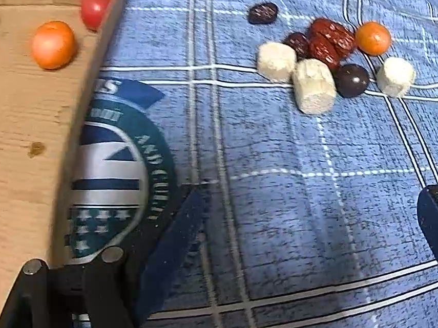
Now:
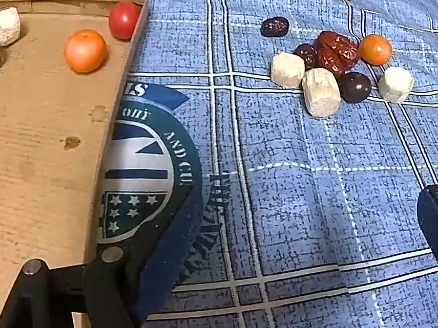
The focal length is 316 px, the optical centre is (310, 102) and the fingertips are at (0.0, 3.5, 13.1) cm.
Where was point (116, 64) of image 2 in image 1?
[86, 59]
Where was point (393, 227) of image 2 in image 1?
[395, 239]
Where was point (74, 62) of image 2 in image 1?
[40, 57]
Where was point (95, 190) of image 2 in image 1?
[60, 204]
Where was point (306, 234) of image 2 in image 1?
[298, 253]
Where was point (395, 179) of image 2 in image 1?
[396, 184]
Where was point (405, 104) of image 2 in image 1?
[406, 98]
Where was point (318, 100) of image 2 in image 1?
[310, 96]
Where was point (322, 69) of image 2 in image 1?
[315, 61]
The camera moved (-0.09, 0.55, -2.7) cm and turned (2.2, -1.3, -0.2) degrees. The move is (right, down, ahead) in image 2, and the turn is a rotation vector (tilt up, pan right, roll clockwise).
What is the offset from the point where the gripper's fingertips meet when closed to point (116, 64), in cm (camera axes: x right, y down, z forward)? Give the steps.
Match in image 1: (86, 59)
Lens distortion: too large to triangulate
Estimated depth ≈ 20.4 cm
Right of the camera ≈ -14.6 cm
Down from the camera ≈ -2.8 cm
From the fingertips = (right, down, depth) - fingertips = (-14.6, -2.8, 20.4) - (0.0, 3.5, 13.1) = (-14.6, -6.3, 7.3) cm
Would closing now pinch that exact spot? no
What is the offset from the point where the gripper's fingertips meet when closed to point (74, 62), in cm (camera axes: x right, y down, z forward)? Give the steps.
Match in image 1: (40, 57)
Lens distortion: too large to triangulate
Estimated depth ≈ 17.5 cm
Right of the camera ≈ -16.6 cm
Down from the camera ≈ -2.8 cm
From the fingertips = (right, down, depth) - fingertips = (-16.6, -2.8, 17.5) - (0.0, 3.5, 13.1) = (-16.6, -6.3, 4.4) cm
Would closing now pinch that exact spot? no
